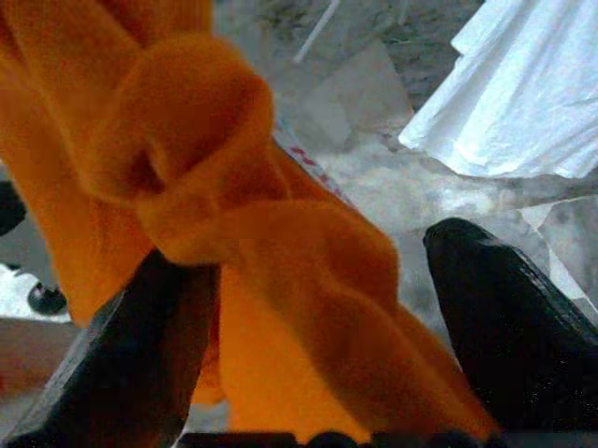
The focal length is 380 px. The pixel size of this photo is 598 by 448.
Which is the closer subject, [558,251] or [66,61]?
[66,61]

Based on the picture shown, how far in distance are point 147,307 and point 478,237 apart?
6.8 centimetres

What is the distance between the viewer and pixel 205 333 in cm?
8.0

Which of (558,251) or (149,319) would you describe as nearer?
(149,319)

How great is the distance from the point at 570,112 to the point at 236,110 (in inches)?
35.04

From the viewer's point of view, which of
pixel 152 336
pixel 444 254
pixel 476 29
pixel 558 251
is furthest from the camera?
pixel 558 251

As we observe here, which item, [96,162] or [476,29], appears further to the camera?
[476,29]

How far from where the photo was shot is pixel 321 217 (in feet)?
0.220

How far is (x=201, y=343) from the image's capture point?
0.253 ft

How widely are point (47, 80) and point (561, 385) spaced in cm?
10.0

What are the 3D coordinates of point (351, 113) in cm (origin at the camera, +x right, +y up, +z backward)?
(13.9, 27.5, -99.2)

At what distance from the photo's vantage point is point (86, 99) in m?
0.067

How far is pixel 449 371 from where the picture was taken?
0.072 metres

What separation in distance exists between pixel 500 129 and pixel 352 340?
2.852 ft

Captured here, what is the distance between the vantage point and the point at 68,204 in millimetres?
107

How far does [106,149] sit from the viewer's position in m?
0.067

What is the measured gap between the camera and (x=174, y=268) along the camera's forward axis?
0.224 ft

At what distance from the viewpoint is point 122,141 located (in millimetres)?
66

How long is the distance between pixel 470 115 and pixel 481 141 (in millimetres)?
79

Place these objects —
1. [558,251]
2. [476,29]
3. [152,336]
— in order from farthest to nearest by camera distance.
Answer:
[558,251] > [476,29] > [152,336]

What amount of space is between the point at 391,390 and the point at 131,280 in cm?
4.8

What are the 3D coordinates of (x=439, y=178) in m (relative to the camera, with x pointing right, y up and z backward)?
(0.354, 0.101, -0.952)

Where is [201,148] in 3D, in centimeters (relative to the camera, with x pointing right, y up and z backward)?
(-1.7, 1.2, -6.6)
